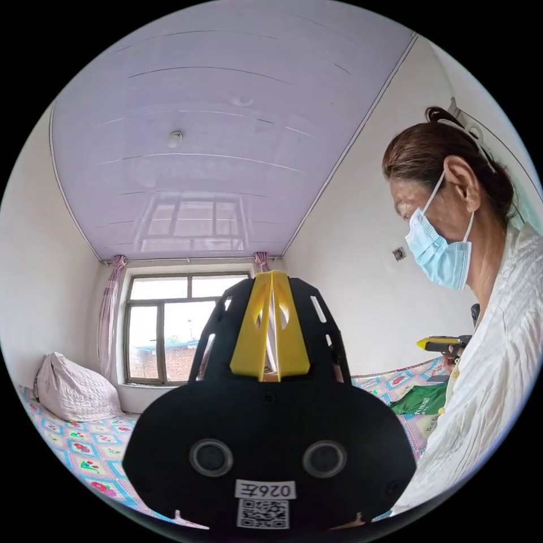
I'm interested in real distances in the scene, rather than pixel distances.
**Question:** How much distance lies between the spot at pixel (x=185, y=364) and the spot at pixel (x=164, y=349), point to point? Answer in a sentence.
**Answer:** The spot at pixel (x=185, y=364) and the spot at pixel (x=164, y=349) sit about 0.38 metres from each other.

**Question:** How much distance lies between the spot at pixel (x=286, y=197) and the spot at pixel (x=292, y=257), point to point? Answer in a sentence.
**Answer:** The spot at pixel (x=286, y=197) and the spot at pixel (x=292, y=257) sit about 1.33 metres from each other.

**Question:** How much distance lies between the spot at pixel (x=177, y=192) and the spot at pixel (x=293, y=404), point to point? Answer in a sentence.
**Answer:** The spot at pixel (x=177, y=192) and the spot at pixel (x=293, y=404) sit about 2.12 metres from each other.

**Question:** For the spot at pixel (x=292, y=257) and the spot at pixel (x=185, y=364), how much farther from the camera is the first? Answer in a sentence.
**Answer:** The spot at pixel (x=292, y=257) sits deeper in the scene than the spot at pixel (x=185, y=364), by 1.34 metres.

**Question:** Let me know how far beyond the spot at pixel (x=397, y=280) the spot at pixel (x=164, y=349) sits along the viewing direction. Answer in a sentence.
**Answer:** The depth of the spot at pixel (x=164, y=349) exceeds that of the spot at pixel (x=397, y=280) by 0.61 metres.

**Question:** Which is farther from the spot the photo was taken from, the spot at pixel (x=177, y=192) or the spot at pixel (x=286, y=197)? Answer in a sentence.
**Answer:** When the spot at pixel (x=177, y=192) and the spot at pixel (x=286, y=197) are compared by camera distance, the farther is the spot at pixel (x=286, y=197).

